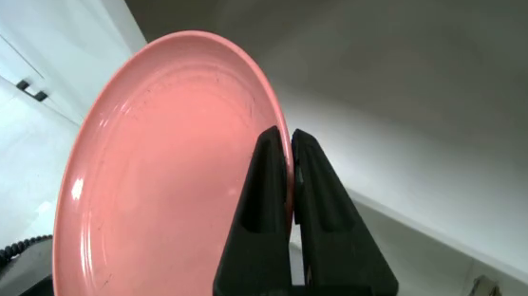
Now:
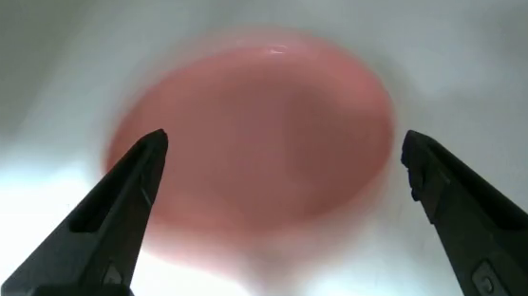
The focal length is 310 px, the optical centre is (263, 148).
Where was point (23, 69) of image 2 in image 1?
[201, 10]
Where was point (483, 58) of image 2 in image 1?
[515, 35]
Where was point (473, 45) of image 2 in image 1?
[511, 26]
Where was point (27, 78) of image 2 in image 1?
[206, 16]
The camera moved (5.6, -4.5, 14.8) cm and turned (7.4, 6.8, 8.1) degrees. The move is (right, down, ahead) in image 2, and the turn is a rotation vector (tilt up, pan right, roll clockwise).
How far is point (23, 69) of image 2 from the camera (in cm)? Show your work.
In image 1: (201, 10)
Lens distortion: small
Corrected for the turn = (201, 10) rotated by (-7.4, -6.8, -8.1) degrees = (149, 64)
Parallax in x = 149 − 23 = 126 px
Pixels from centre = 149 − 263 = -114 px
Depth = (focal length × move right − pixels from centre × move ahead) ÷ parallax = (310 × 5.6 − (-114) × 14.8) ÷ 126 = (1736 − (-1687.2)) ÷ 126 = 3423.2 ÷ 126 = 27.2 cm
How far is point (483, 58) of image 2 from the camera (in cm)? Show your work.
In image 1: (515, 35)
Lens distortion: too large to triangulate
Estimated depth ≈ 19.7 cm
